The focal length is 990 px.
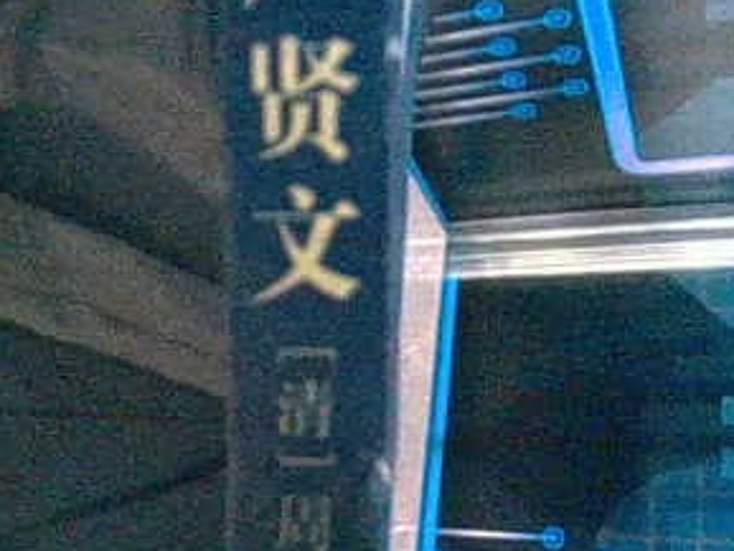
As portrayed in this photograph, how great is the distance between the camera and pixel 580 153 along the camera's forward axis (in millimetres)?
784

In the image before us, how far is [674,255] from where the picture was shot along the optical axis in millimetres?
839

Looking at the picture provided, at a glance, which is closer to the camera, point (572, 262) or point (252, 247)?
point (252, 247)

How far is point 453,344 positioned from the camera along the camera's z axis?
89.3cm

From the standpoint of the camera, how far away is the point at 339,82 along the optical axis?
4.7 cm

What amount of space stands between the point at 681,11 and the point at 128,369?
454mm

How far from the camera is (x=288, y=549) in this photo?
5.0 cm

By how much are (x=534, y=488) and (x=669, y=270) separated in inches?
8.51

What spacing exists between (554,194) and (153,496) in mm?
571

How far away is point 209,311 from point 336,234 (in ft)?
0.87

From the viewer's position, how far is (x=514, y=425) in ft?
2.76

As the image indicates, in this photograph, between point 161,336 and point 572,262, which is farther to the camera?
point 572,262

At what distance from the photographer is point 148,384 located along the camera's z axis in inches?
13.09

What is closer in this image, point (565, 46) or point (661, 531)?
point (565, 46)

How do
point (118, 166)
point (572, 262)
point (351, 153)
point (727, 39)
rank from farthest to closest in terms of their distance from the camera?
point (572, 262) → point (727, 39) → point (118, 166) → point (351, 153)

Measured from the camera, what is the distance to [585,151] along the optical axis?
0.78m

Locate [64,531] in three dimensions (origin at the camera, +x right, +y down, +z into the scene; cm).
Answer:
(-9.3, 7.9, 29.3)

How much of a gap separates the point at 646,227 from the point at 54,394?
2.120 ft

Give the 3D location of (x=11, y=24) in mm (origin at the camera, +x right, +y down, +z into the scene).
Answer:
(-86, -61, 242)

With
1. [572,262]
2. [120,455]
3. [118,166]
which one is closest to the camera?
[118,166]

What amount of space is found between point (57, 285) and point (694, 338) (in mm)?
662

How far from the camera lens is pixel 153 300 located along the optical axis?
289 mm

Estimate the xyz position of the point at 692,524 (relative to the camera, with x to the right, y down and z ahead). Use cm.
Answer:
(24.9, 19.1, 75.8)
